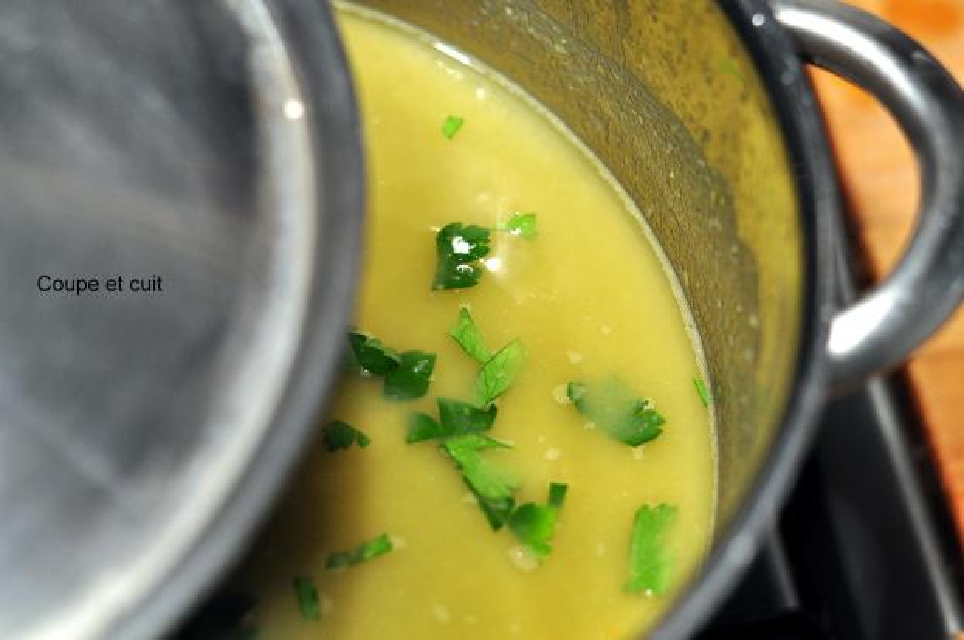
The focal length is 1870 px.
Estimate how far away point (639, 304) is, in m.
0.397
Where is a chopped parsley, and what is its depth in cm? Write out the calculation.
Pixel: (617, 411)
Edge pixels: (569, 385), (661, 433)
Apparent size = √((661 - 569)² + (433 - 385)²) = 104 px
True size ≈ 2.1 cm
Distance from the camera = focal length · true size / apparent size = 1870 · 2.1 / 104 = 37.8 cm
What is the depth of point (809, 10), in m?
0.324
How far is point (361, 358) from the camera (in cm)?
37.9
